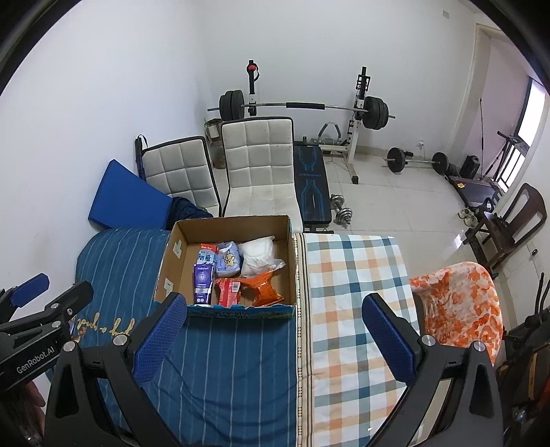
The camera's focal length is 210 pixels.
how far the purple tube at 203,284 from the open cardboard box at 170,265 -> Looks like 10.8 centimeters.
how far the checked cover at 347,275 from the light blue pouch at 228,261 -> Looks like 33.8 centimeters.
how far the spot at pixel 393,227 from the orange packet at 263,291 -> Looks like 147.4 centimeters.
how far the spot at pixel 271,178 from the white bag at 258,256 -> Looks like 79.8 centimeters.
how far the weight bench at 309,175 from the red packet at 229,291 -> Looks like 141.1 centimeters.
